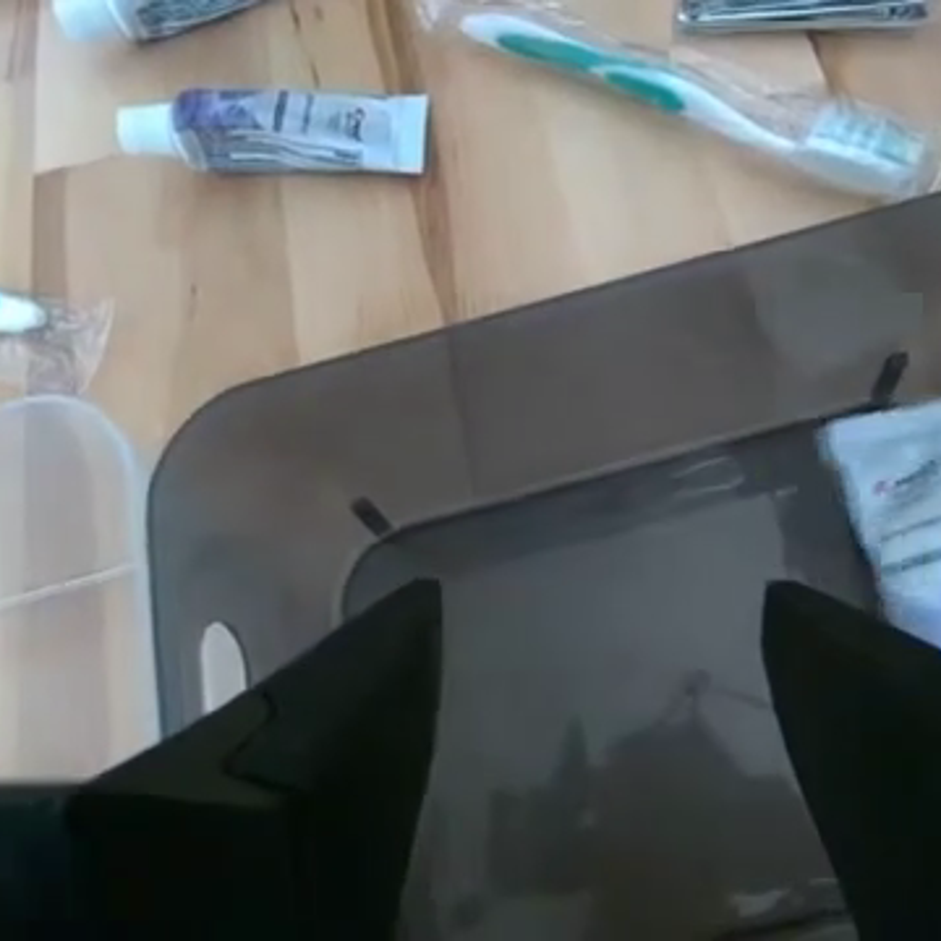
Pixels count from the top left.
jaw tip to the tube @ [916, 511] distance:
12.1 centimeters
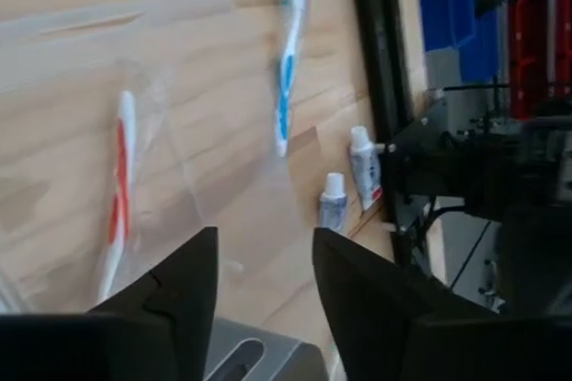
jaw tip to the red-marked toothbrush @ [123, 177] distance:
13.2 centimeters
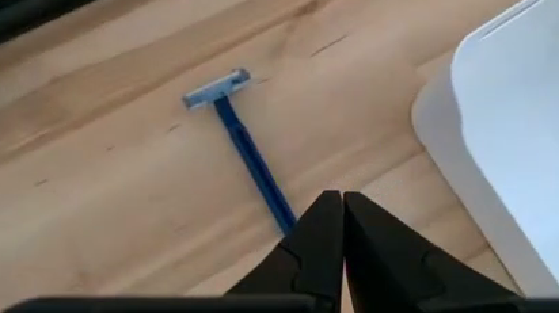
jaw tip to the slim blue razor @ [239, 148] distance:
15.8 centimeters
